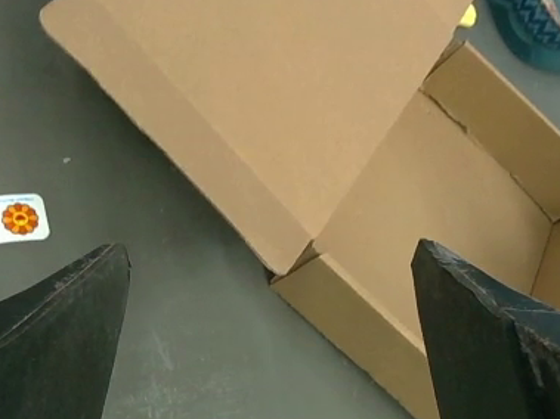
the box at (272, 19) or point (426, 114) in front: the box at (272, 19)
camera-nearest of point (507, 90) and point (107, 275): point (107, 275)
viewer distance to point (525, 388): 0.086 m
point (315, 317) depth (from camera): 0.360 m
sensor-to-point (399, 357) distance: 0.342 m
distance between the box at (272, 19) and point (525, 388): 0.284 m
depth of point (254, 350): 0.343 m
